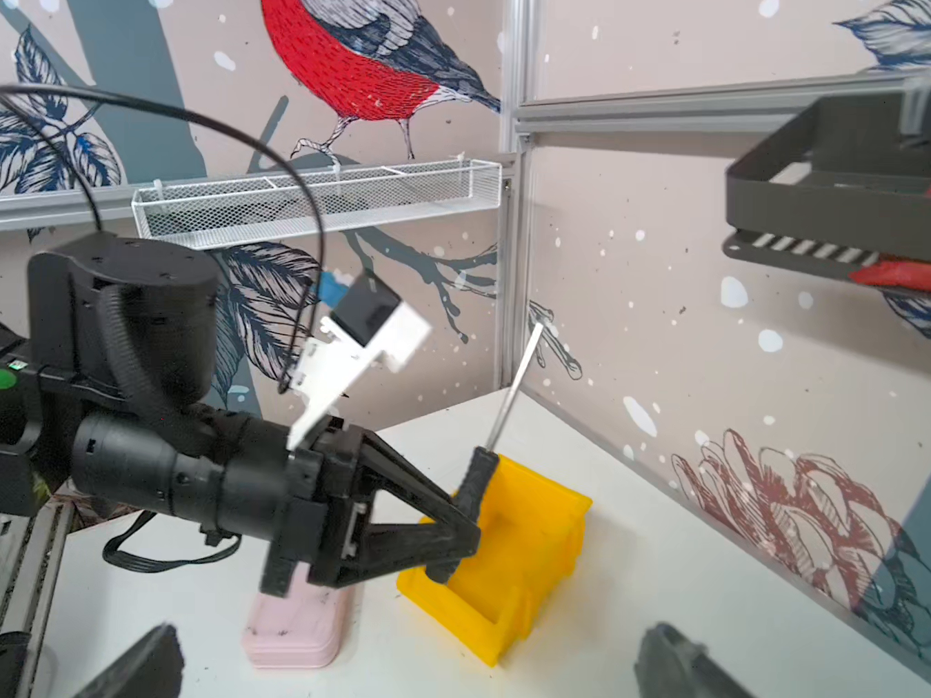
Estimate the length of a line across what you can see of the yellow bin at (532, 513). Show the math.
Physical size ≈ 18.5 cm
Opposite edges: (444, 627), (563, 486)
Size in the image = √((563 - 444)² + (627 - 486)²) = 185 px
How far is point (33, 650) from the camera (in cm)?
45.8
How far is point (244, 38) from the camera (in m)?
0.546
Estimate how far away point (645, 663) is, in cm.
9.4
